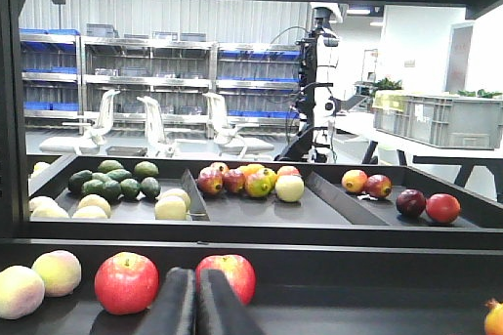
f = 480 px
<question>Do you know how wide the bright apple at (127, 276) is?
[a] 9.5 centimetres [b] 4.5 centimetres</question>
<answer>a</answer>
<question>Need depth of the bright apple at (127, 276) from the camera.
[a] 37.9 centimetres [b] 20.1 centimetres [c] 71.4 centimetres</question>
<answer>c</answer>
